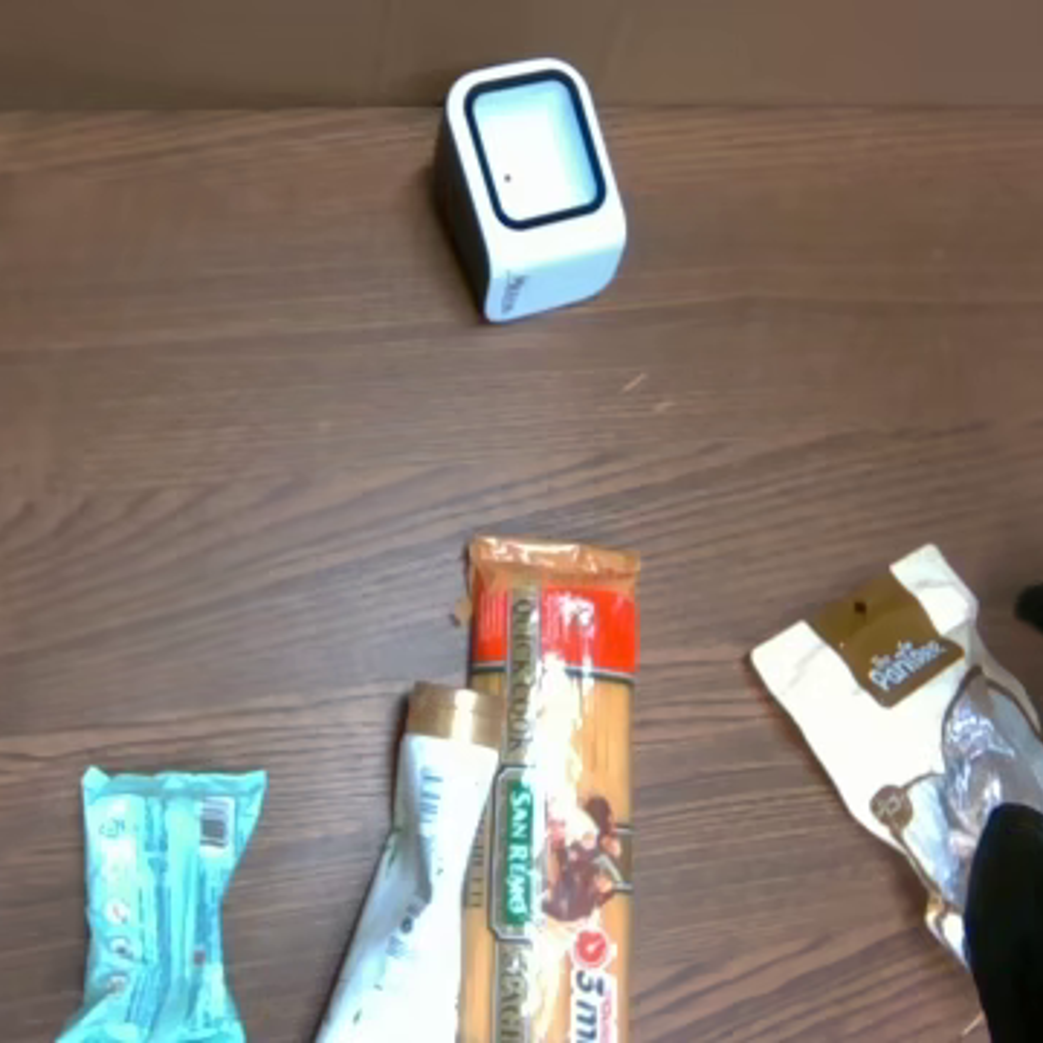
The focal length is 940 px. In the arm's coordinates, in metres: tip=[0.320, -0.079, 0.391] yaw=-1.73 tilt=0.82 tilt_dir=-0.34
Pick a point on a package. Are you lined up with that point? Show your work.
Package: pixel (549, 589)
Spot straight below the gripper: (295, 856)
Offset right in the image: about 0.123 m
Offset up in the image: about 0.137 m
Image right, in the arm's axes = (cos(yaw), sin(yaw)) = (cos(-1.73), sin(-1.73)) = (-0.159, -0.987)
Image up, in the arm's axes = (-sin(yaw), cos(yaw)) = (0.987, -0.159)
Move = offset right * image right + offset up * image up = 0.123 * (-0.159, -0.987) + 0.137 * (0.987, -0.159) = (0.116, -0.143) m
Target = tip + move = (0.320, -0.079) + (0.116, -0.143) = (0.436, -0.222) m
Distance to move = sqrt(0.116^2 + (-0.143)^2) = 0.184 m
Lined up (within 0.02 m)? 0.184 >= 0.02, so no
